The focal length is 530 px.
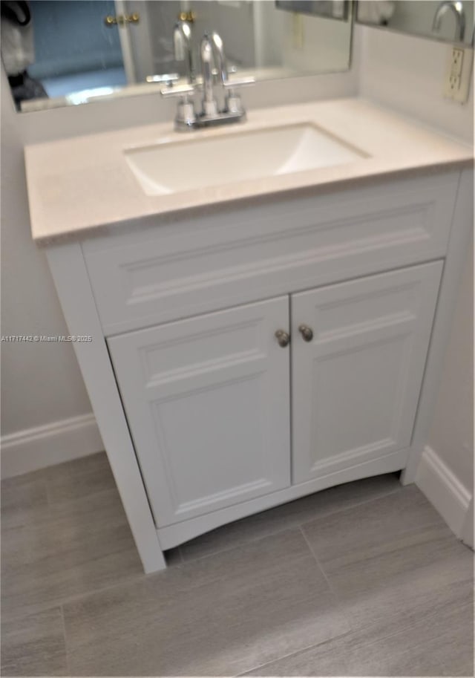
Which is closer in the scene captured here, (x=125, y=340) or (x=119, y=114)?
(x=125, y=340)

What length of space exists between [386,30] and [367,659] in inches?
54.7

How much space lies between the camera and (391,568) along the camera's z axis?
1302 mm

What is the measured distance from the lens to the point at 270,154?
4.12ft

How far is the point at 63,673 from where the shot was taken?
1.15 meters

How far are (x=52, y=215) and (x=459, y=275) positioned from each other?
0.82 meters

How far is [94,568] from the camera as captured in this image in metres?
1.35

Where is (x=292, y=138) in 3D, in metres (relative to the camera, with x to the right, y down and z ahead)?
(0.13, -0.47, 1.25)

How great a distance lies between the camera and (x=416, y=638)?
117 cm

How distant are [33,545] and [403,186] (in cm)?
126

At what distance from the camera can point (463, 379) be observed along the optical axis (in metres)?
1.24

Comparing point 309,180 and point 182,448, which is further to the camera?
point 182,448

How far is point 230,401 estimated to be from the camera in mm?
1117

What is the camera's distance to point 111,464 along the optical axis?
1094 mm

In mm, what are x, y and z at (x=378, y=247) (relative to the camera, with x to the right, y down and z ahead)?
(270, -175, 1025)

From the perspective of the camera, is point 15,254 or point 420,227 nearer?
point 420,227

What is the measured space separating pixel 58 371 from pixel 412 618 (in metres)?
1.09

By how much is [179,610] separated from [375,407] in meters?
0.66

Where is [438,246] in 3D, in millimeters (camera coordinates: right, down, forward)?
(403, -186, 1072)

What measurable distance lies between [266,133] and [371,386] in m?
0.63

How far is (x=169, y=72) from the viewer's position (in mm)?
1245
